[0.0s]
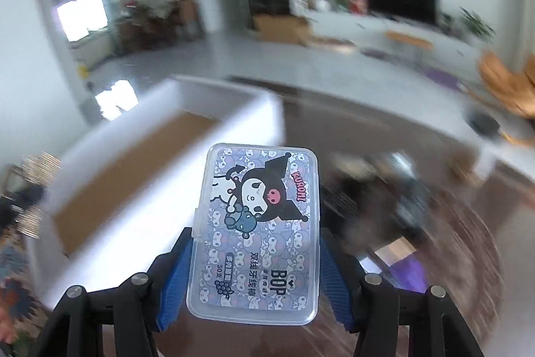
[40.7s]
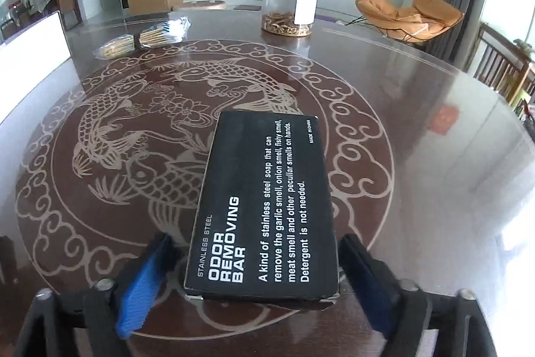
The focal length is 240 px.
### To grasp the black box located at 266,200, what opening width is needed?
6.3 cm.

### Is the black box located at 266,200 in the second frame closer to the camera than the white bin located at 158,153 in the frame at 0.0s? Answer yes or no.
Yes.

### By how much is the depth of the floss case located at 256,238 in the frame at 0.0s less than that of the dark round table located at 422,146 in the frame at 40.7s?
7.1 cm.

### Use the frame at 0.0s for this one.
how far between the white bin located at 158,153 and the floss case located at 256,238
45.2 cm.

